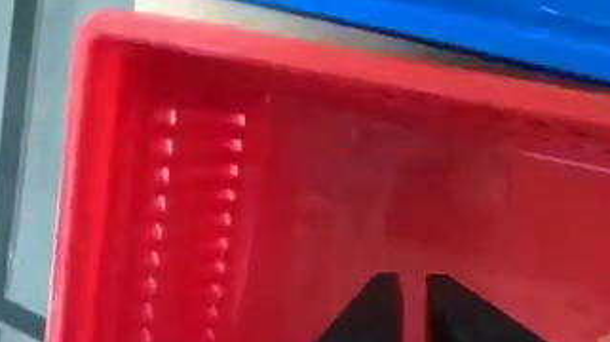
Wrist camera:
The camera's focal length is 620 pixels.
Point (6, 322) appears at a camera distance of 172.5 centimetres.
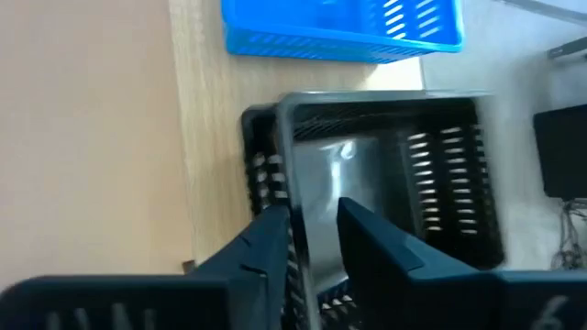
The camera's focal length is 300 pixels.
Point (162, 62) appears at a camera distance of 30.1 centimetres.
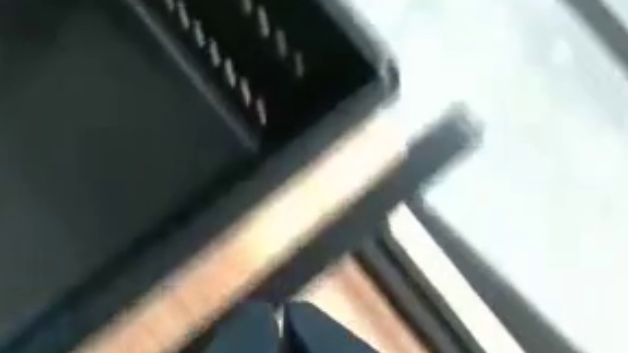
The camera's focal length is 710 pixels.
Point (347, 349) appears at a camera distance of 8.9 centimetres.
